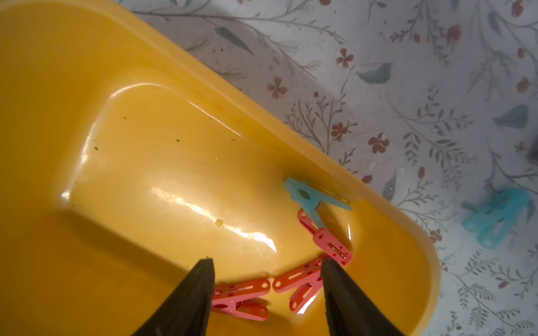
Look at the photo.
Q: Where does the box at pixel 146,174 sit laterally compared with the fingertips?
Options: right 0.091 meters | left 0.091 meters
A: left 0.091 meters
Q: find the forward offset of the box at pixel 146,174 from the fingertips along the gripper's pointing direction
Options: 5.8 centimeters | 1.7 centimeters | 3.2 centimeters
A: 5.8 centimeters
